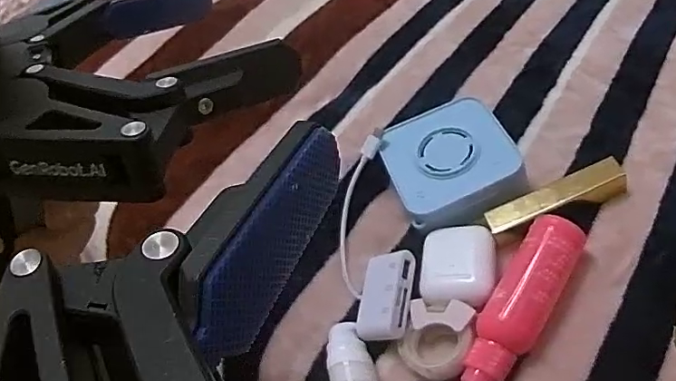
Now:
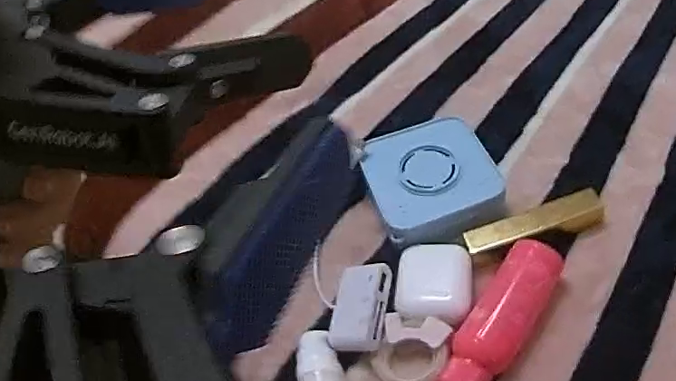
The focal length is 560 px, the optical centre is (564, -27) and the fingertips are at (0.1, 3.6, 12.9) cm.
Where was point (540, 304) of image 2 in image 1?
[562, 279]
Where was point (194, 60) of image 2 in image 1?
[176, 81]
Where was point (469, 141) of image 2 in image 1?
[487, 121]
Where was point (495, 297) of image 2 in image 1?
[516, 276]
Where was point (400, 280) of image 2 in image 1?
[423, 266]
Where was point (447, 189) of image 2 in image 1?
[465, 170]
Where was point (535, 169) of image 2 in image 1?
[556, 141]
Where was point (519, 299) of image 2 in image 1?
[541, 277]
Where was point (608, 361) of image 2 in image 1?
[634, 334]
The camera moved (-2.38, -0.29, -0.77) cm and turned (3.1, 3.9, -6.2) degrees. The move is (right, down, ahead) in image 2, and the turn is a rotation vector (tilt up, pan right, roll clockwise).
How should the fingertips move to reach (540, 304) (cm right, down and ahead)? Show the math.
Match in image 1: (562, 279)
Lens distortion: large, but it has little effect on this depth
Corrected for the turn = (562, 279) rotated by (-3.1, -3.9, 6.2) degrees = (487, 317)
Disparity in x = 487 - 540 = -53 px
Pixels from centre = 487 - 564 = -77 px
Depth = (focal length * move right - pixels from centre * move ahead) / disparity = (560 * (-2.38) - (-77) * (-0.77)) / (-53) = (-1332.8 - 59.29) / (-53) = -1392.09 / (-53) = 26.3 cm
Right of the camera ~ -1.3 cm
Down from the camera ~ 17.8 cm
Offset = (right, down, depth) - fingertips = (-1.3, 17.8, 26.3) - (0.1, 3.6, 12.9) = (-1.4, 14.2, 13.4) cm
Between the fingers? no
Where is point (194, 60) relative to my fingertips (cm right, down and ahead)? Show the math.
Match in image 1: (176, 81)
Lens distortion: too large to triangulate
Estimated depth ~ 13.0 cm
Right of the camera ~ -10.3 cm
Down from the camera ~ 2.4 cm
Offset = (right, down, depth) - fingertips = (-10.3, 2.4, 13.0) - (0.1, 3.6, 12.9) = (-10.4, -1.2, 0.1) cm
Between the fingers? no
